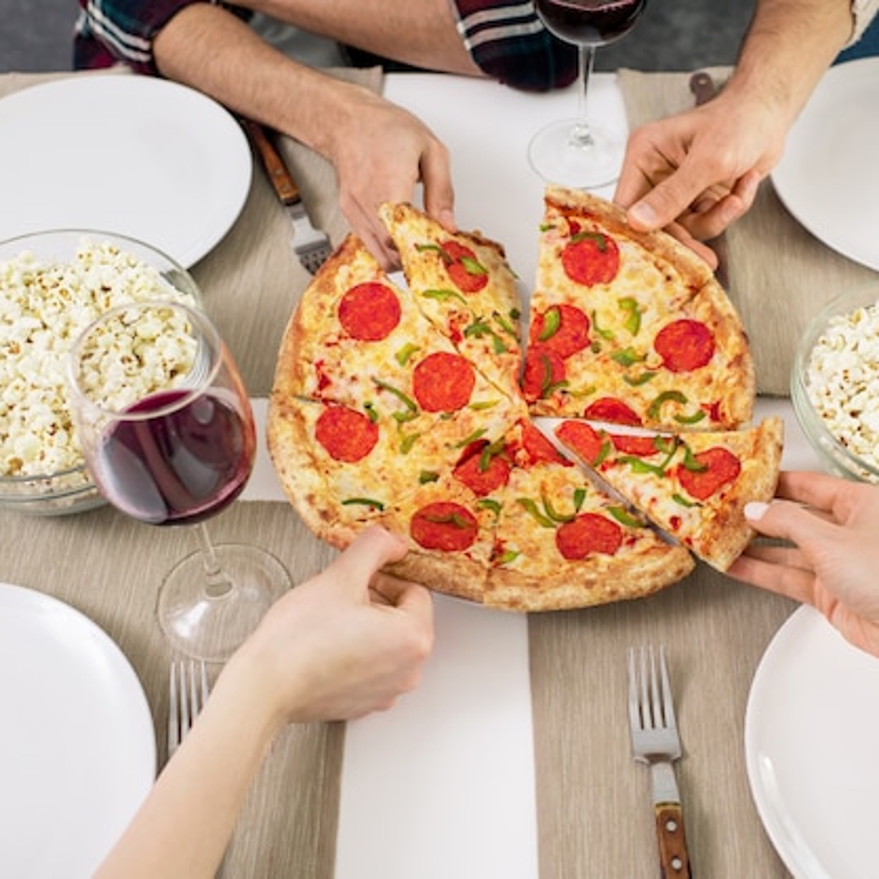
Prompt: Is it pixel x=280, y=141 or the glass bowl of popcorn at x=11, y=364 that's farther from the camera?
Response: pixel x=280, y=141

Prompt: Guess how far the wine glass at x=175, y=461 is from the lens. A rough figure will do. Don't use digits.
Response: ninety-one centimetres

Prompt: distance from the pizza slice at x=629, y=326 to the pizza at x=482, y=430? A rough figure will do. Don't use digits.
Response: thirteen centimetres

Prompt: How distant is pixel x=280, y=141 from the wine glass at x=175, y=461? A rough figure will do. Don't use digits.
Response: forty-two centimetres

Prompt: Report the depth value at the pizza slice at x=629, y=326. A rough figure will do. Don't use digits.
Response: one hundred sixteen centimetres

